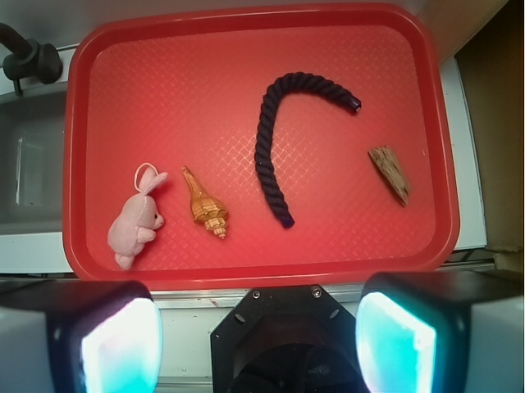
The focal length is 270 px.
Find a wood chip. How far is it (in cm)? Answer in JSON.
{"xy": [390, 173], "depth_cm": 28.1}
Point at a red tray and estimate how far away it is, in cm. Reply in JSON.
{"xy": [247, 271], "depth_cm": 27.9}
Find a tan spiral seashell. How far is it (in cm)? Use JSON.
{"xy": [204, 209], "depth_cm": 27.7}
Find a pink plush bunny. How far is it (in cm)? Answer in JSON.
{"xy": [136, 221], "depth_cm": 26.7}
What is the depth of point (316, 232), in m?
0.289
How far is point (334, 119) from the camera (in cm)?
29.8
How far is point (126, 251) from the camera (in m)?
0.268
